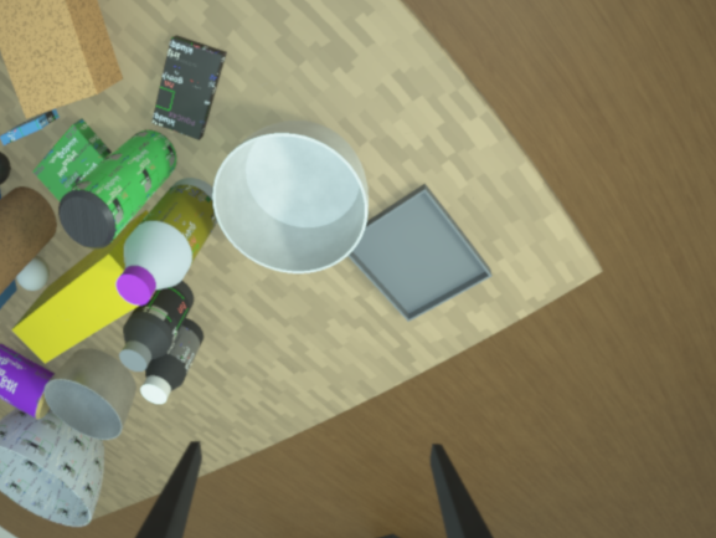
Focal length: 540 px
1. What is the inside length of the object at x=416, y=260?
4 inches.
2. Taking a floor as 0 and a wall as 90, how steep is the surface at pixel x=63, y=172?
0°.
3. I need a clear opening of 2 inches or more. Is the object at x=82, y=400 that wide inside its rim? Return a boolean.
True
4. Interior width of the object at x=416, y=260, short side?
4 inches.
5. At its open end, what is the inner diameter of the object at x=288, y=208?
5 inches.
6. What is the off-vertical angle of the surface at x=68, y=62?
90°.
